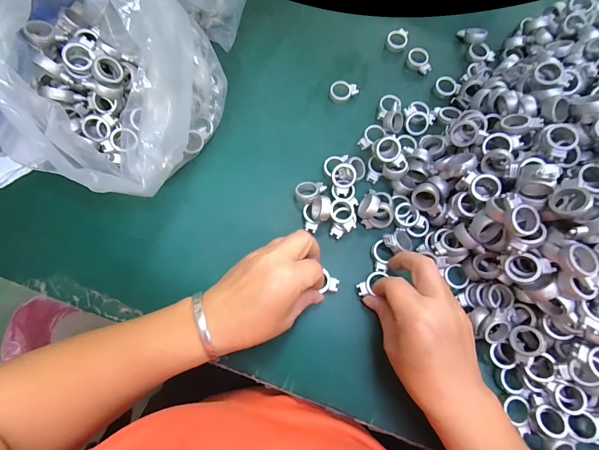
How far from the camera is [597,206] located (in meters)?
0.243

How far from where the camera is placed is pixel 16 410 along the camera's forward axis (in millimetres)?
207

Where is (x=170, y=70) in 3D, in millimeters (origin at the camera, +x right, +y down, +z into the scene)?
(-109, -130, 264)

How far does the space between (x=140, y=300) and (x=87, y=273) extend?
6.5cm

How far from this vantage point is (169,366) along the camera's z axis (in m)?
0.229

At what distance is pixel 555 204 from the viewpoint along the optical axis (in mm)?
254

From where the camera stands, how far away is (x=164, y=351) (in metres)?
0.229

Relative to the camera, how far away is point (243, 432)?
0.213m

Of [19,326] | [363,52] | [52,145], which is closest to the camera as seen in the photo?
[52,145]

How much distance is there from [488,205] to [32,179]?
0.464 m

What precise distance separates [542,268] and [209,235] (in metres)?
0.303

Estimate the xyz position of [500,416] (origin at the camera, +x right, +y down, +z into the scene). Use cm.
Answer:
(15.3, 14.6, 23.8)

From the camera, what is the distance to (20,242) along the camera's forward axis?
0.324 metres

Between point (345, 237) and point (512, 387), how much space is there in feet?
0.687

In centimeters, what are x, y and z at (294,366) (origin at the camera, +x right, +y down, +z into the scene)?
(-0.5, 13.6, 30.0)

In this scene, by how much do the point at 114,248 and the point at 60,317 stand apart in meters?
0.403

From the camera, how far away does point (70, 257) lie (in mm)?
323

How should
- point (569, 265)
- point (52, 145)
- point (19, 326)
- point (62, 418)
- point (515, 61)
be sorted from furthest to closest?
point (19, 326), point (515, 61), point (52, 145), point (569, 265), point (62, 418)

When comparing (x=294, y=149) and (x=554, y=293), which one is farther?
(x=294, y=149)

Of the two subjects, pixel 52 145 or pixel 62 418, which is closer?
pixel 62 418

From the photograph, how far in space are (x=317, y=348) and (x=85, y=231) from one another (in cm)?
27.1

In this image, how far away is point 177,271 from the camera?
319mm
